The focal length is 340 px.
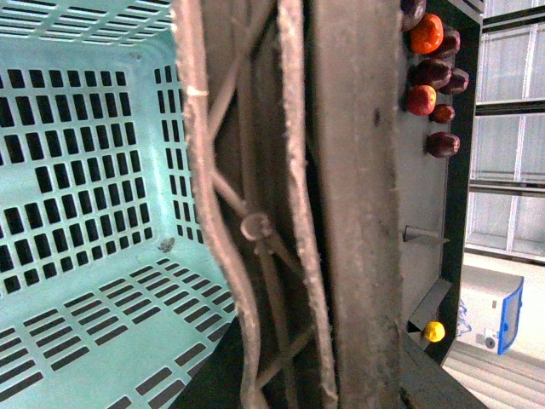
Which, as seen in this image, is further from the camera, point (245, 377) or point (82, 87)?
point (82, 87)

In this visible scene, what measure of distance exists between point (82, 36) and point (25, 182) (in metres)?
0.120

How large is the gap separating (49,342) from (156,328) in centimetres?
7.7

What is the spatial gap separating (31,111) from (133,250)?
0.150 meters

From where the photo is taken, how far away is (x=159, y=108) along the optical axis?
1.035 ft

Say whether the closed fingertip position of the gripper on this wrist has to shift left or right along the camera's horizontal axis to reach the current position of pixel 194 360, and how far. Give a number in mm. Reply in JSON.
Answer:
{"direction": "left", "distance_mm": 65}

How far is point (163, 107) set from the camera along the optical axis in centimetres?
31.3

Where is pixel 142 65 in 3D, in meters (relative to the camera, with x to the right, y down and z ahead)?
(-0.117, -0.129, 0.305)

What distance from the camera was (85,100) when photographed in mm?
286

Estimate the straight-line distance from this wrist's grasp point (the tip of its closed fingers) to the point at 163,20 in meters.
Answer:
0.218

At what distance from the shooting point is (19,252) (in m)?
0.266

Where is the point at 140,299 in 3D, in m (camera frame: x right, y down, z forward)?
(-0.117, 0.081, 0.301)

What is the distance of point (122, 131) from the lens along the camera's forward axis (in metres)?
0.313

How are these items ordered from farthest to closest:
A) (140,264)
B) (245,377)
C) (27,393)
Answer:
(140,264), (27,393), (245,377)

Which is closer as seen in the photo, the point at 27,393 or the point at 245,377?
the point at 245,377

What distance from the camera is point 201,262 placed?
33.5cm

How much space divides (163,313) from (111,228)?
10.0cm

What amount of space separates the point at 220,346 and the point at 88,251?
0.287m

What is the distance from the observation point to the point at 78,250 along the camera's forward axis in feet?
0.989

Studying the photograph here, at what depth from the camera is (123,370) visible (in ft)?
0.776

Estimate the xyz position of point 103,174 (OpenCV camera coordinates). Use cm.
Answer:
(-15.3, -3.1, 30.8)

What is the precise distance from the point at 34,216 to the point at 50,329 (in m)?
0.090

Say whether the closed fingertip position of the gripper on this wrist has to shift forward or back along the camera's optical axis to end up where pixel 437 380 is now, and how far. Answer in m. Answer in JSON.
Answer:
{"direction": "back", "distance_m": 0.042}

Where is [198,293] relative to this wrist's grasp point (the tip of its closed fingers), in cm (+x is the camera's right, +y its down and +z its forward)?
(-7.5, 5.5, 20.6)

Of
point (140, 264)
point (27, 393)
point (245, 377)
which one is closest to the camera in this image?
point (245, 377)

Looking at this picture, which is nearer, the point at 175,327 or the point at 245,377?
the point at 245,377

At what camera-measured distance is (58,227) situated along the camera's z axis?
286mm
